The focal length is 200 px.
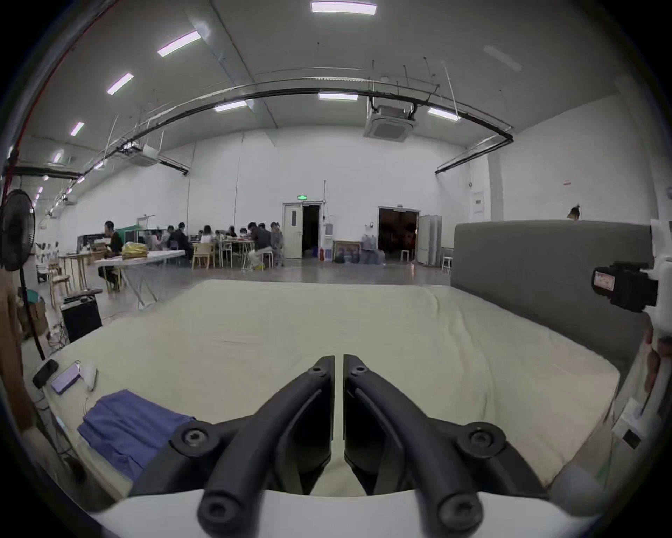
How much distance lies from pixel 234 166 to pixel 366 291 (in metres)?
8.04

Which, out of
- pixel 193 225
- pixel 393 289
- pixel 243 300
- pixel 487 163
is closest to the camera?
pixel 243 300

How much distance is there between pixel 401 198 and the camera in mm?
7032

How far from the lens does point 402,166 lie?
22.394 ft

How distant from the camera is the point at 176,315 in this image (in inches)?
27.26

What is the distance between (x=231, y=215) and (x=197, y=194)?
208.1 cm

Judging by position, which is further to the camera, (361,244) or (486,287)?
(361,244)

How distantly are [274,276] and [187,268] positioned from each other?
9.239 feet

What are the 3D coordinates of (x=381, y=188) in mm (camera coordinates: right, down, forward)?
(1687, -3019, 6967)

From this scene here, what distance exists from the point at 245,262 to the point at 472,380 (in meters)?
5.35

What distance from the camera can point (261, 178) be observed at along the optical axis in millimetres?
6763

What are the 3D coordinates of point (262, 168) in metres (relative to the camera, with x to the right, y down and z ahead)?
(-2.840, -3.887, 6.696)

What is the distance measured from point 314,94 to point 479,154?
17.530ft

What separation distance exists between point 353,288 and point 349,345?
2.498 feet

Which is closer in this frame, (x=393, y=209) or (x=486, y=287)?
(x=486, y=287)

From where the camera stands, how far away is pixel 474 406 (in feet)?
0.97

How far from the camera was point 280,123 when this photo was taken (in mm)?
6184

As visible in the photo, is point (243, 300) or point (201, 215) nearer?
point (243, 300)

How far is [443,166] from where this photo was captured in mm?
6539

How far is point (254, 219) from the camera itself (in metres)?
7.00

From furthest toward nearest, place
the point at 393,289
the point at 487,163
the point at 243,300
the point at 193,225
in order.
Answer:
the point at 193,225 → the point at 487,163 → the point at 393,289 → the point at 243,300

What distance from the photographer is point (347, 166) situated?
6.80m

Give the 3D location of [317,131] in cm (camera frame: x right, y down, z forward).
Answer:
(-72.3, -534.1, 651.3)
